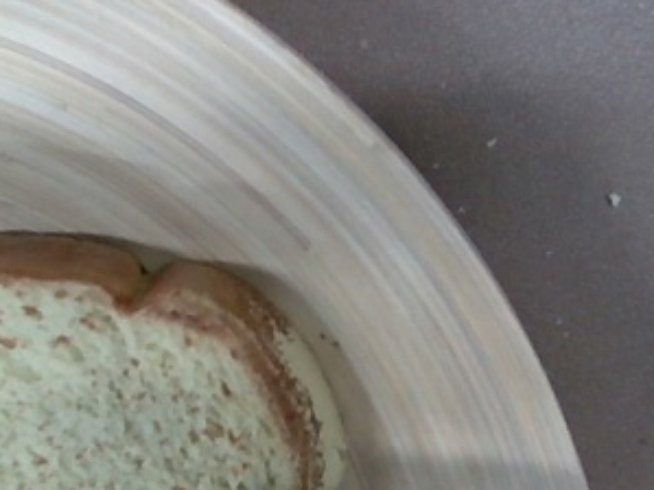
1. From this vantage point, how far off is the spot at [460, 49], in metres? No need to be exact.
0.16 metres
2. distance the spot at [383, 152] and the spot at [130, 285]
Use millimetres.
51 millimetres
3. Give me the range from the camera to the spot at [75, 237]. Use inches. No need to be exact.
6 inches
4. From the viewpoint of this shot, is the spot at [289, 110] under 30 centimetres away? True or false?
True
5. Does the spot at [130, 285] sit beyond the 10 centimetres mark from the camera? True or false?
True
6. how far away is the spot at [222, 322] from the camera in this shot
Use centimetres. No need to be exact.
15 centimetres
